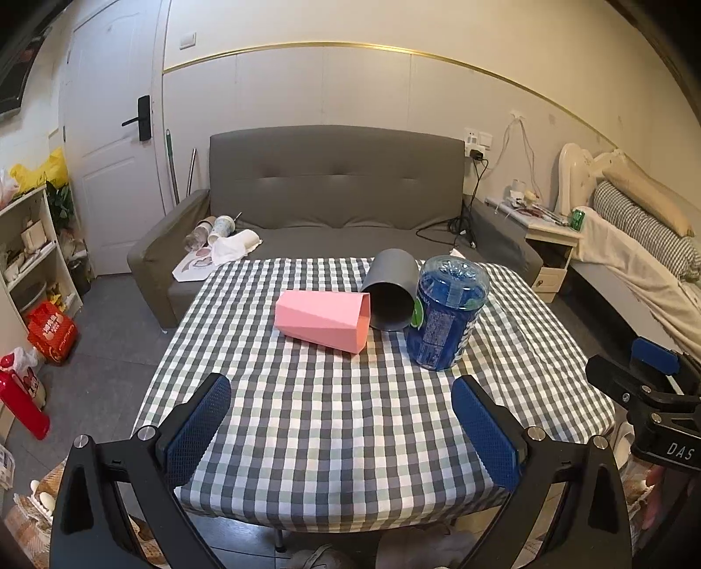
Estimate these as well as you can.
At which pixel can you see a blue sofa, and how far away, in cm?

I don't see the blue sofa anywhere in the frame.

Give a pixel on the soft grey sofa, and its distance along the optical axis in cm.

(335, 197), 107.7 cm

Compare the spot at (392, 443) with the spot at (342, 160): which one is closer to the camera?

The spot at (392, 443) is closer to the camera.

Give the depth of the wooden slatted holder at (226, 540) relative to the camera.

I'd need a view that shows the wooden slatted holder, and this one doesn't.

